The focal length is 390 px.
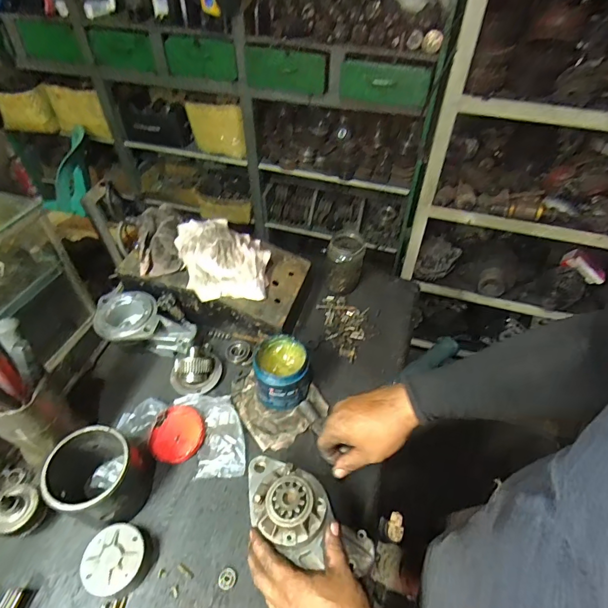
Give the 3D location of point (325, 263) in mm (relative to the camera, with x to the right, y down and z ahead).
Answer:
(50, -94, 904)

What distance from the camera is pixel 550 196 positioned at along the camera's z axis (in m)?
1.15

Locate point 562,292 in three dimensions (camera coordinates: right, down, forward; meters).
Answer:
(0.829, -0.038, 1.262)

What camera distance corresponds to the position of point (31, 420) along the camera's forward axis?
52.0 cm

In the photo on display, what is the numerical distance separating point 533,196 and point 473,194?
165 mm

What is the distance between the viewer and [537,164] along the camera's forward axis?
3.936ft

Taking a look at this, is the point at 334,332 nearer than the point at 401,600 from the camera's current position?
Yes

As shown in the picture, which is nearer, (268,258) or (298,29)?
(268,258)

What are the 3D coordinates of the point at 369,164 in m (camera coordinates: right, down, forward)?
(0.241, -0.509, 1.440)

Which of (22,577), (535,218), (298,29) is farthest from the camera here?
(298,29)

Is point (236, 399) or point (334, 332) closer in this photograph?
point (236, 399)

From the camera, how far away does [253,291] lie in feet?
2.40

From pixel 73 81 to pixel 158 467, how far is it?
1746 mm

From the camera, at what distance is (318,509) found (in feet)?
1.61

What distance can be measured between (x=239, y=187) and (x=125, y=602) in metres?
1.53

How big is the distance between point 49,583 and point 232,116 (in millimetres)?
1402

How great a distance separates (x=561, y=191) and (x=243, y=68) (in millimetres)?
1051

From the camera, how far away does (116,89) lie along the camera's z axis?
1515 mm

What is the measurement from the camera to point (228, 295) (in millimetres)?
717

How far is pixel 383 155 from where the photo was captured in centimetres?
138.3

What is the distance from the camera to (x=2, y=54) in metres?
1.56

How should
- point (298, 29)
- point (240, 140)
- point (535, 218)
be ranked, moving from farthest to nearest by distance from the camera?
point (240, 140)
point (298, 29)
point (535, 218)

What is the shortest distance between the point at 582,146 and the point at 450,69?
19.75 inches
